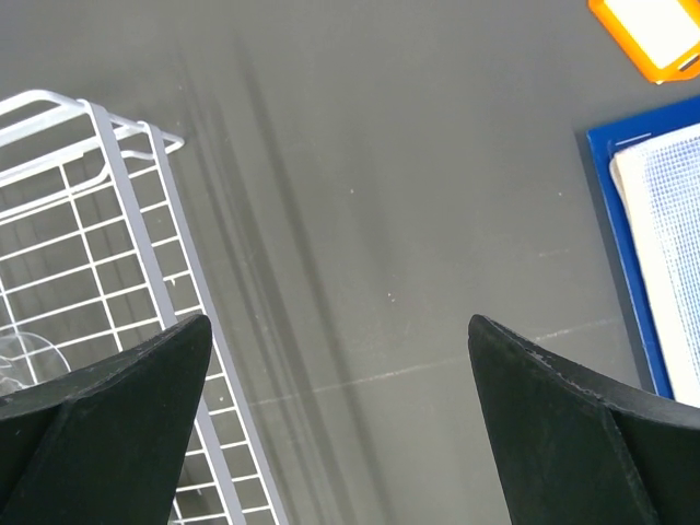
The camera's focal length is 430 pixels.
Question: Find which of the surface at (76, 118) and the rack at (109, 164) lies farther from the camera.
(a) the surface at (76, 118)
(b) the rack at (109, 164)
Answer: (a) the surface at (76, 118)

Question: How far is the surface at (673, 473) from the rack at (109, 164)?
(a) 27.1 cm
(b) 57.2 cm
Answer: (a) 27.1 cm

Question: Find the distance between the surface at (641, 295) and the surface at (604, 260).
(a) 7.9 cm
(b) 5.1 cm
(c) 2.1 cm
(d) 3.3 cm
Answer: (d) 3.3 cm

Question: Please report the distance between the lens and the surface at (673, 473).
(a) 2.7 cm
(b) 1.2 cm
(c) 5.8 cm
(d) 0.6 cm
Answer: (c) 5.8 cm

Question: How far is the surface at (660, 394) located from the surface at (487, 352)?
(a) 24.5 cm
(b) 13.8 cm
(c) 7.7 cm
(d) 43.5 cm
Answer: (a) 24.5 cm

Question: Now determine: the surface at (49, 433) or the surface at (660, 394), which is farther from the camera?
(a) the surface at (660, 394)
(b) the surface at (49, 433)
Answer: (a) the surface at (660, 394)

